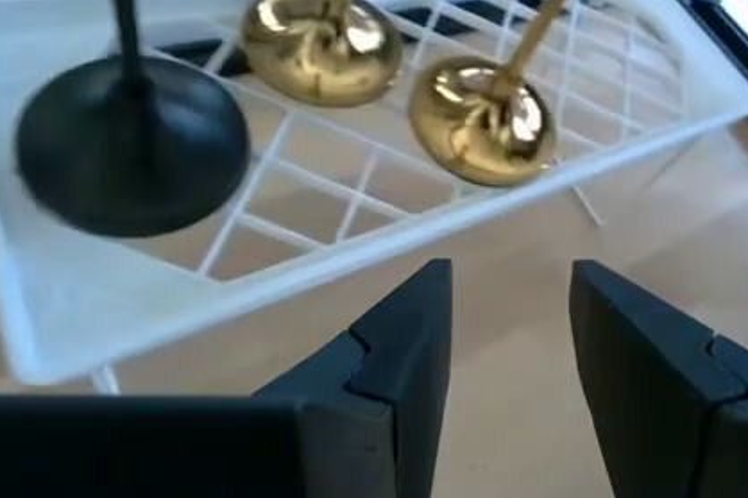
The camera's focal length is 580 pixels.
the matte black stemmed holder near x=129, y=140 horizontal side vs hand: left
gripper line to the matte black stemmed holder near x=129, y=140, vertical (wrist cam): 9 mm up
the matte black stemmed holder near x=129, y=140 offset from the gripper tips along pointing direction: 69 mm
